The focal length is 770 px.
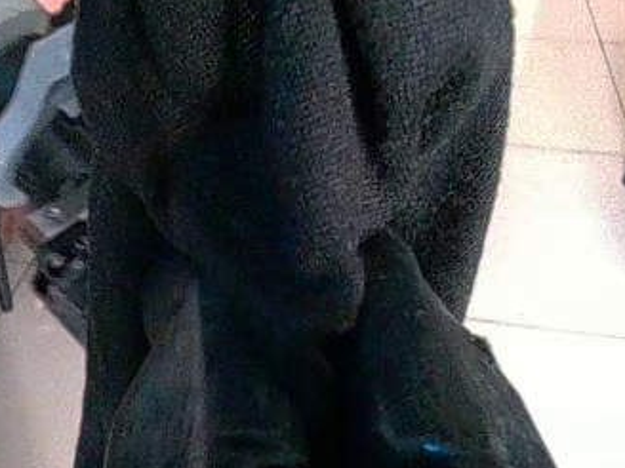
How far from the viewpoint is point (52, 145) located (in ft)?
0.745

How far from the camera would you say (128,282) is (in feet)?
0.314

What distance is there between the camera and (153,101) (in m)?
0.073

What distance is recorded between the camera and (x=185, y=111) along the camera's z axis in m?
0.072

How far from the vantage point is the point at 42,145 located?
22.6 centimetres

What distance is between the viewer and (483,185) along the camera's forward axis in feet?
0.312

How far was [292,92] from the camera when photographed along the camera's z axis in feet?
0.214
